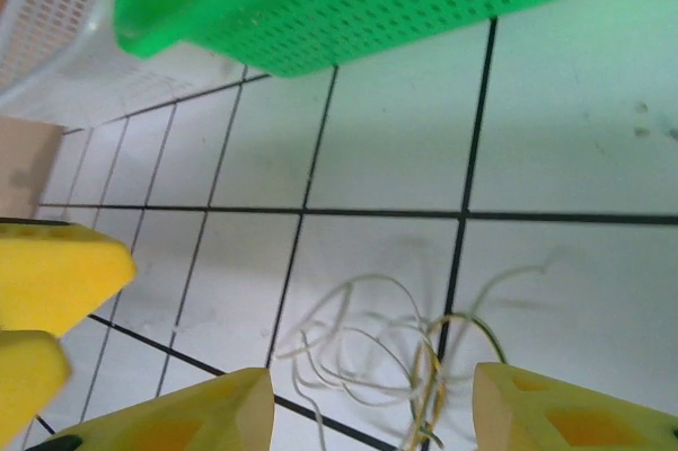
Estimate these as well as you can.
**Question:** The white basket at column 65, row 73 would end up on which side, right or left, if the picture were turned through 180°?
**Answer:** Right.

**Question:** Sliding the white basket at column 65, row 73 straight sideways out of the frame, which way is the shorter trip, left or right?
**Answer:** Left.

